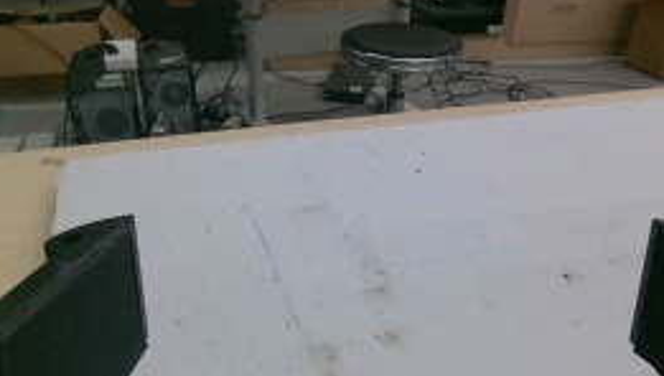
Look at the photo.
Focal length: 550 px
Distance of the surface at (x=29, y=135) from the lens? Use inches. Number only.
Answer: 79.7
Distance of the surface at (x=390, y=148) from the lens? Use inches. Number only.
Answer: 19.3
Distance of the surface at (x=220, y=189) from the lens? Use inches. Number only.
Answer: 16.5
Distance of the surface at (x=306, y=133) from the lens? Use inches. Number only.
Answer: 20.6
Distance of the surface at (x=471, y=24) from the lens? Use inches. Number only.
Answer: 115.1
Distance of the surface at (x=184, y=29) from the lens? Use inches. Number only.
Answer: 107.8
